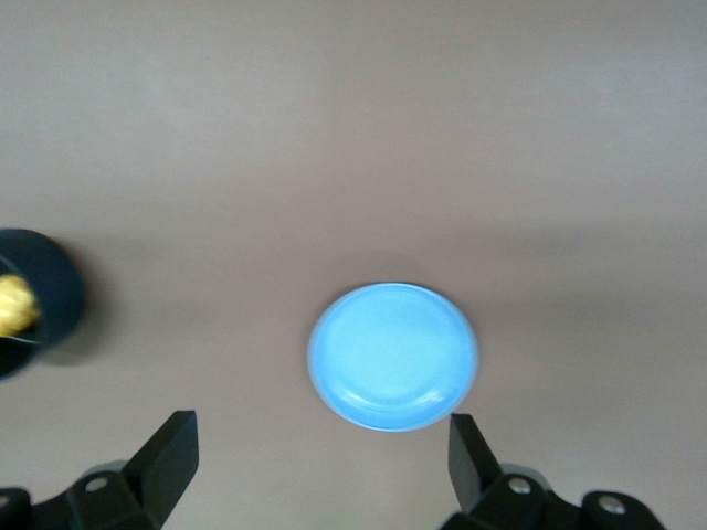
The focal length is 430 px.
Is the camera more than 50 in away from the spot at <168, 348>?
no
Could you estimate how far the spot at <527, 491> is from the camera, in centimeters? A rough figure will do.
about 10 cm
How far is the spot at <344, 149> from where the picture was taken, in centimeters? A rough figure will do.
about 48 cm
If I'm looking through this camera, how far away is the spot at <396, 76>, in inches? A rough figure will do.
about 18 in
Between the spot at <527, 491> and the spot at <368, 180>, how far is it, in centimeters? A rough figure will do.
about 42 cm
